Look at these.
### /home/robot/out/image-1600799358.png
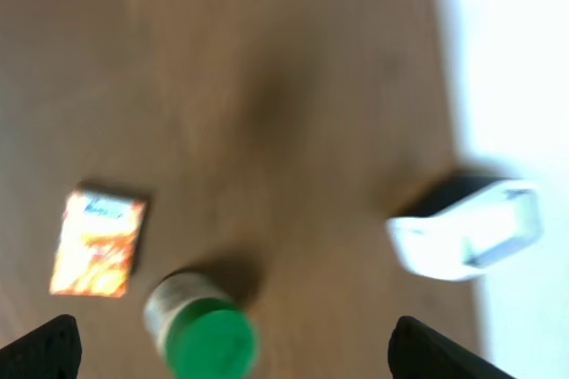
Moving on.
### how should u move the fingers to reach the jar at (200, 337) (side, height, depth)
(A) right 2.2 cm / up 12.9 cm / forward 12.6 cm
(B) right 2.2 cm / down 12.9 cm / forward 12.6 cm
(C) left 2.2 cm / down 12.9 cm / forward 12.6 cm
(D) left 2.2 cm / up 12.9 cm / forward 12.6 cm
(C) left 2.2 cm / down 12.9 cm / forward 12.6 cm

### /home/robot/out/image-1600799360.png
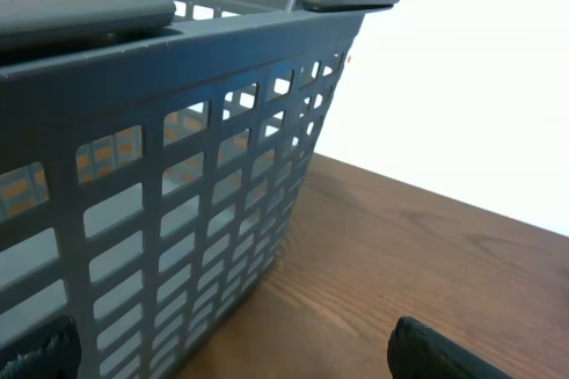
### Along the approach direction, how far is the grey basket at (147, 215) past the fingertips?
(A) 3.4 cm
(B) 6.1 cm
(B) 6.1 cm

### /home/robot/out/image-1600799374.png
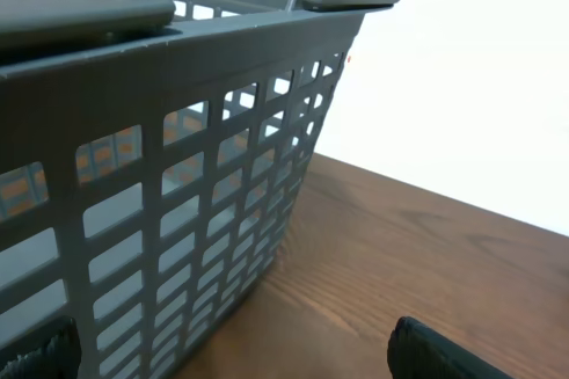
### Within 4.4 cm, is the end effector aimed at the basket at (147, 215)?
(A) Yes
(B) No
(A) Yes

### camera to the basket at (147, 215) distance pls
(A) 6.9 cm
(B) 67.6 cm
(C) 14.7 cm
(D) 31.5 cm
(C) 14.7 cm

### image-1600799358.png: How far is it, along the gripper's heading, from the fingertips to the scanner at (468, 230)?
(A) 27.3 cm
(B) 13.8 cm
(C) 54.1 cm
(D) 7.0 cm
(A) 27.3 cm

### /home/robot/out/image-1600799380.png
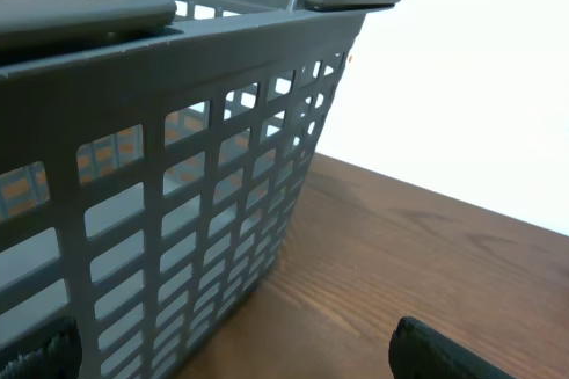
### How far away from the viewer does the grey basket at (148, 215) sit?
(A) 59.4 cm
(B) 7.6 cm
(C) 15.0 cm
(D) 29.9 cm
(C) 15.0 cm

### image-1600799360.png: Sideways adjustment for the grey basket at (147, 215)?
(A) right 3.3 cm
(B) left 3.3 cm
(B) left 3.3 cm

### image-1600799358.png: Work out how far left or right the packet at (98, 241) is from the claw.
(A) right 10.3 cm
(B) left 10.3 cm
(B) left 10.3 cm

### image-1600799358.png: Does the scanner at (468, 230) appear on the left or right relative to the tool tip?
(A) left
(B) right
(B) right

